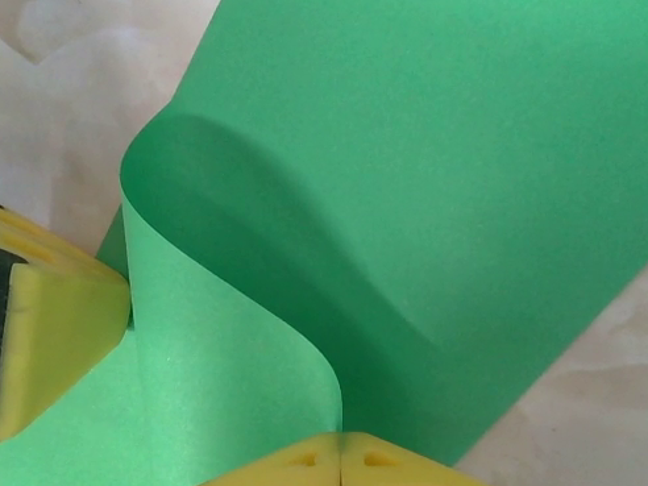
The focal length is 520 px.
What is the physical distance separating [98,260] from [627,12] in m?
0.122

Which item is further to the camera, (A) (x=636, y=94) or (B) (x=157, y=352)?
(B) (x=157, y=352)

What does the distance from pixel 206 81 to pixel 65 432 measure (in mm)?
100

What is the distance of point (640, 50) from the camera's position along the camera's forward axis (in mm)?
82

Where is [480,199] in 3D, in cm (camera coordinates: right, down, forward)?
(2.8, -0.8, 9.3)

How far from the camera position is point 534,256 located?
0.090 meters

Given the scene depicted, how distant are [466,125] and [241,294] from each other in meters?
0.055

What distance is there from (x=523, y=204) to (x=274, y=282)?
0.172 feet

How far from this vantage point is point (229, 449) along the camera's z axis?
107 mm

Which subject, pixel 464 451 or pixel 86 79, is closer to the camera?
pixel 464 451

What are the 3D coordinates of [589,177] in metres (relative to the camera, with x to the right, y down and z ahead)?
(0.045, -0.011, 0.086)

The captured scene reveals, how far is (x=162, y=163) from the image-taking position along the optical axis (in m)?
0.118

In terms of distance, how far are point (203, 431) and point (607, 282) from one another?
8.4cm

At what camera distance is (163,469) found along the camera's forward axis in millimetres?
117

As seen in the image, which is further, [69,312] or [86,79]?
[86,79]

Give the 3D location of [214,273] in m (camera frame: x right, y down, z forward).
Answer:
(-0.025, 0.007, 0.117)

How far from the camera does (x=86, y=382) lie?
0.435ft

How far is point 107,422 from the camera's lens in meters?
0.133

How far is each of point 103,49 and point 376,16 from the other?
67 millimetres

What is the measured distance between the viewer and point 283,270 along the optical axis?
0.110 meters

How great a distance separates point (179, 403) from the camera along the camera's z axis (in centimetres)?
11.1
